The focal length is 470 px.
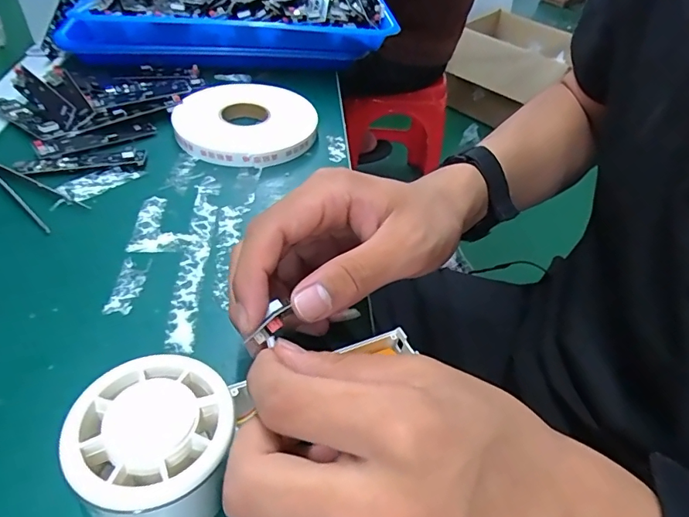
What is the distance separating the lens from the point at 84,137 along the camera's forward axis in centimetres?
39.8

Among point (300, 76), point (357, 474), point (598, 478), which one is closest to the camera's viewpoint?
point (357, 474)

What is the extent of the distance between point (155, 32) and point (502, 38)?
77.16 inches

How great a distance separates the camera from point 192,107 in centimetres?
43.2

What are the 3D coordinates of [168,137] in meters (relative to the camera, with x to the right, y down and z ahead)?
(-0.155, -0.108, 0.414)

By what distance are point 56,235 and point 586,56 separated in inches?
16.33

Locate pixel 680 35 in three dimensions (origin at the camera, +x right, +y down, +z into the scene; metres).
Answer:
(0.182, -0.121, 0.239)

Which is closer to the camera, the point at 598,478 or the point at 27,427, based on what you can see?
the point at 598,478

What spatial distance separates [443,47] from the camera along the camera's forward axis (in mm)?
1157

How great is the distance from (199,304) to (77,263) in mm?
86

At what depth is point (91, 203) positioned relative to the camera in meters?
0.35

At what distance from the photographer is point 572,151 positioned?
0.37 m

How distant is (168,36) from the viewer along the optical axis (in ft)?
1.53

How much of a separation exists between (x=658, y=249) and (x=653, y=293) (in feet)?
0.09

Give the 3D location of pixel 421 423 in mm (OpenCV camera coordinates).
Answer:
(24, 52, 153)

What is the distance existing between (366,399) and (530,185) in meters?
0.26

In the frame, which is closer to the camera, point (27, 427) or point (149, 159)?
point (27, 427)

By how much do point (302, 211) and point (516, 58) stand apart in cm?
213.1

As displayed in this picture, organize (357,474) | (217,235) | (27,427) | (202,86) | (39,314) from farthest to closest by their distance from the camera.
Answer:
(202,86) > (217,235) > (39,314) > (27,427) > (357,474)

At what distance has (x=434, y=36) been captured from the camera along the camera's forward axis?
1.11 m

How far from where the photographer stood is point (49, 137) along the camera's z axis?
392 mm

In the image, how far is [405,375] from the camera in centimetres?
19.7

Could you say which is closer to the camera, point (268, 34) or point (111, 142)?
point (111, 142)
